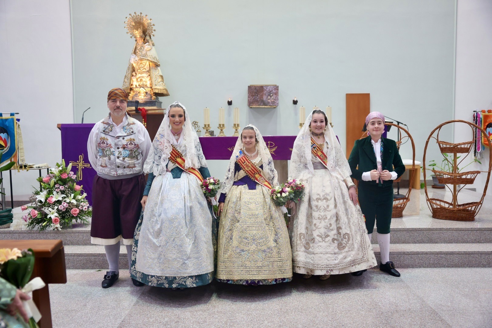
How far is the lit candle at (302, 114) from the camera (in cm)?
588.7
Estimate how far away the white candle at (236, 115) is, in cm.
585.2
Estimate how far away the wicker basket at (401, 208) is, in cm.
508.6
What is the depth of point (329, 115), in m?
5.602
